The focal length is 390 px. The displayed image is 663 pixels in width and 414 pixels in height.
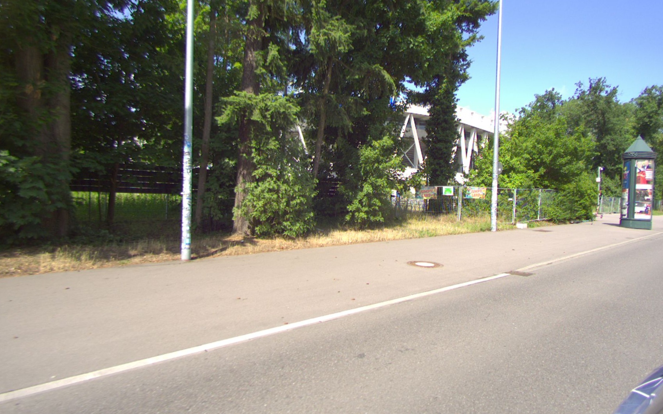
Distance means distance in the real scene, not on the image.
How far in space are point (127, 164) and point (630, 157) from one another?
26.7 meters

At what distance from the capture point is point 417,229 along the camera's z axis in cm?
1579

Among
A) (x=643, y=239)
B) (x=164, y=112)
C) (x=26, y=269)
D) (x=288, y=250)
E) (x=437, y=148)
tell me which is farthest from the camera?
(x=437, y=148)

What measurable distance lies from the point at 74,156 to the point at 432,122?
59.4ft

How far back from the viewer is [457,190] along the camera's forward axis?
69.6ft

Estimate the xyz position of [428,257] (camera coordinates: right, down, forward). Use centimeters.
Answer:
(251, 126, 1003)

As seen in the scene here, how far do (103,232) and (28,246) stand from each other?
3.07m

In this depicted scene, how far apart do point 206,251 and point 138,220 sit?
6182 millimetres

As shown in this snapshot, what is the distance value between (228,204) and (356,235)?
4.38 m

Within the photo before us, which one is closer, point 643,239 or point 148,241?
point 148,241

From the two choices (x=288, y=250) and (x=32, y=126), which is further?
(x=288, y=250)

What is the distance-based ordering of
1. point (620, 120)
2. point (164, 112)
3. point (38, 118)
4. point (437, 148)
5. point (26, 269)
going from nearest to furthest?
point (26, 269) → point (38, 118) → point (164, 112) → point (437, 148) → point (620, 120)

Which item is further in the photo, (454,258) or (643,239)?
(643,239)

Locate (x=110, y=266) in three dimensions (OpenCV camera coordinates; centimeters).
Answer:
(-451, 116, 795)

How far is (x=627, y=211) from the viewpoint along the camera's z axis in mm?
23274

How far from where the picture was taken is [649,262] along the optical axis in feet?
32.7

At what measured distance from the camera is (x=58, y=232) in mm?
9349

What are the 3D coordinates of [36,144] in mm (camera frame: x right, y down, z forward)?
(-6282, -1293, 8273)

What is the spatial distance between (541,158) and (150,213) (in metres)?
23.0

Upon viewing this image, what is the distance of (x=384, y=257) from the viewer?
9.93 m

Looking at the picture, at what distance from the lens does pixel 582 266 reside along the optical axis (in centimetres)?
936

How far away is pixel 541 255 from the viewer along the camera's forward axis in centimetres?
1117

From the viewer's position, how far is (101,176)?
12116 millimetres
